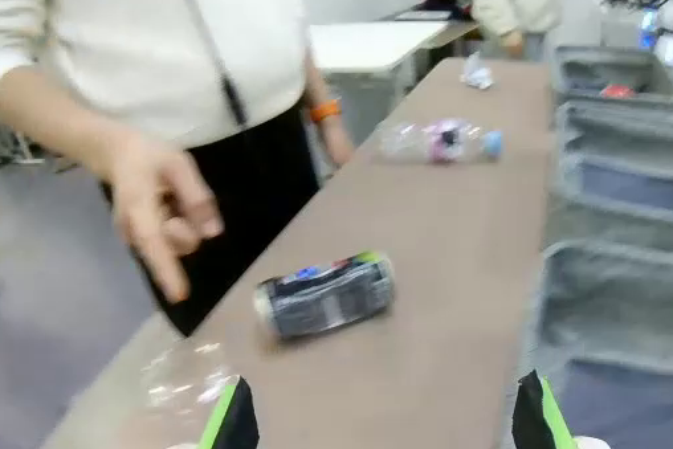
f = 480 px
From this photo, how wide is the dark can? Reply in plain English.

Just about 5.5 cm.

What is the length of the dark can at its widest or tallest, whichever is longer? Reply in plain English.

Somewhere around 11.5 cm.

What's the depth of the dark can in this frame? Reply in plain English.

Its depth is about 39.2 cm.

